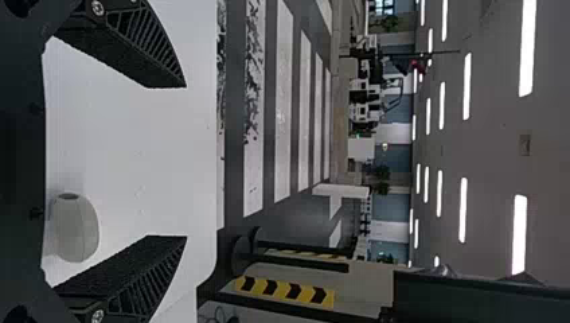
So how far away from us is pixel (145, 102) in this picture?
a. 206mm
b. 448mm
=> b
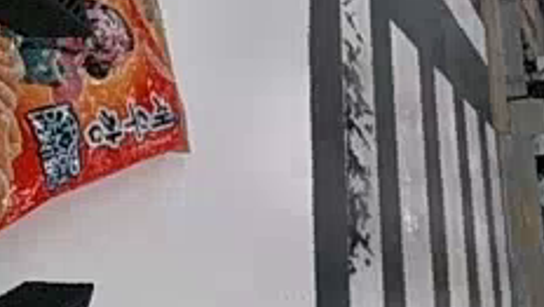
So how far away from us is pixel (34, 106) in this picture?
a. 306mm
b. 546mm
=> a
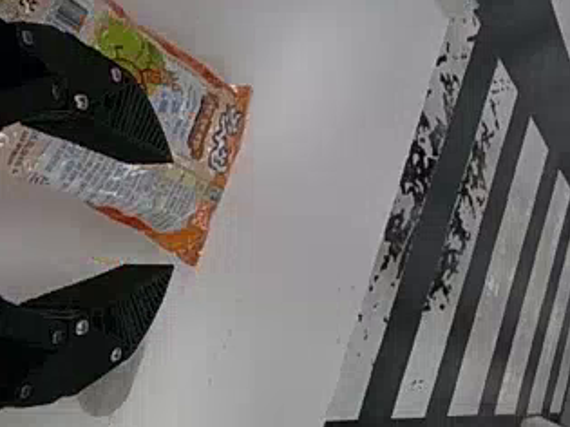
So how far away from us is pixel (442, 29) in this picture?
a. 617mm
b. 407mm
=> a
